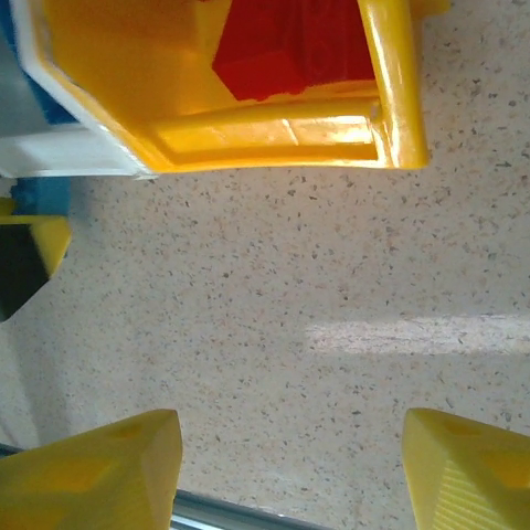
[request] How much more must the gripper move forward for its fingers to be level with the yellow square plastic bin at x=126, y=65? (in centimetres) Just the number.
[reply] 11
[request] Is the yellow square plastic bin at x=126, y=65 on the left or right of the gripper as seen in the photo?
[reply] left
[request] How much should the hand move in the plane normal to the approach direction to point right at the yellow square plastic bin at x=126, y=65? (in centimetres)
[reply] left 6, up 7
